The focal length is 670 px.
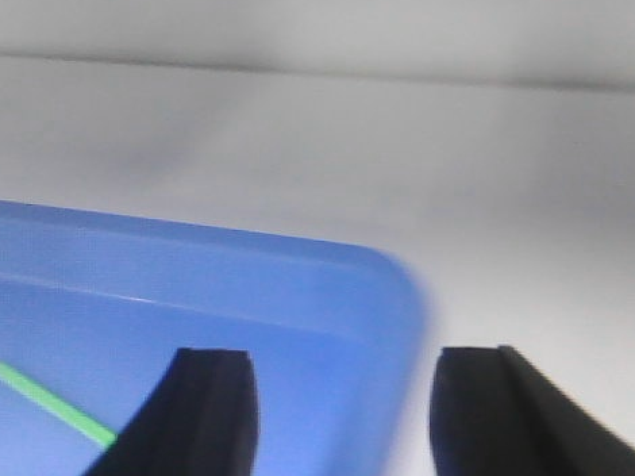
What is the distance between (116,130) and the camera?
0.423 m

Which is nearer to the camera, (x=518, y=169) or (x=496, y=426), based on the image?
(x=496, y=426)

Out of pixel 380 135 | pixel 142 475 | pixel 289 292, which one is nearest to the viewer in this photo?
pixel 142 475

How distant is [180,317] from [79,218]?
65 millimetres

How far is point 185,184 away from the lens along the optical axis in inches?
14.43

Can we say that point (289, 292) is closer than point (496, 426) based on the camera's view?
No

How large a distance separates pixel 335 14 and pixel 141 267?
0.218 m

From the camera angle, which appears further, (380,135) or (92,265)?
(380,135)

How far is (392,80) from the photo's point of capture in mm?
428

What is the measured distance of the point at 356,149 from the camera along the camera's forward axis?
1.218 ft

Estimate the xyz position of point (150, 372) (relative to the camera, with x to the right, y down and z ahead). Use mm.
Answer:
(-65, 53, 267)

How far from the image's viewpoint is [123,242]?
28.9 cm

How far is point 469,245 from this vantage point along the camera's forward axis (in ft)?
0.982

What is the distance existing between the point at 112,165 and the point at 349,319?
0.655 ft

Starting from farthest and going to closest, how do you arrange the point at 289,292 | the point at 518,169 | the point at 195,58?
the point at 195,58
the point at 518,169
the point at 289,292

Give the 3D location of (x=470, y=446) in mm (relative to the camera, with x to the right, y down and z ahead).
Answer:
(19, 26, 84)

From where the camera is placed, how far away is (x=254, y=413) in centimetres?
10.3

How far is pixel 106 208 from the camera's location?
1.172 feet

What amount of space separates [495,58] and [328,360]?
23.2cm

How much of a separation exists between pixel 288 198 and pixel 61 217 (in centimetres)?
10.7

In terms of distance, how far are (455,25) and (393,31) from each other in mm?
39

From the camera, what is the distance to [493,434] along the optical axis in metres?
0.085

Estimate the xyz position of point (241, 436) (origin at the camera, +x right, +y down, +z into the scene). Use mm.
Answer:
(-10, 26, 89)
